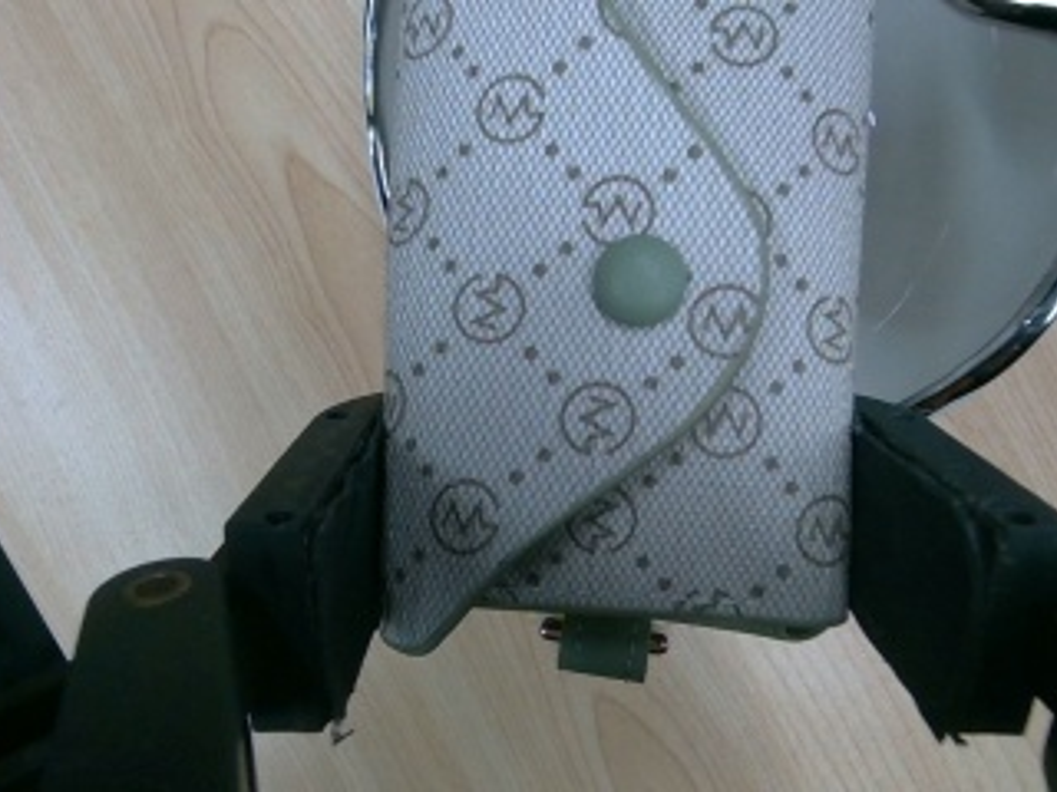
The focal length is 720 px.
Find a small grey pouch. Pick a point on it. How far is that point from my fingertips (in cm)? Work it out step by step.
Where the fingertips would meet: pixel (604, 437), depth ≈ 11.2 cm
Small grey pouch: pixel (616, 315), depth ≈ 7.2 cm
Forward = object depth − fingertip depth = 7.2 − 11.2 = -4.0 cm
Right of the fingertips ≈ -0.2 cm
Down from the fingertips ≈ -1.5 cm
Distance = √(forward² + right² + down²) = √((-4.0)² + (-0.2)² + (-1.5)²) = 4.3 cm
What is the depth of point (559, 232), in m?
0.073
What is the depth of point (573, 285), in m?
0.073
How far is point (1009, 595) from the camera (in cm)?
6.4
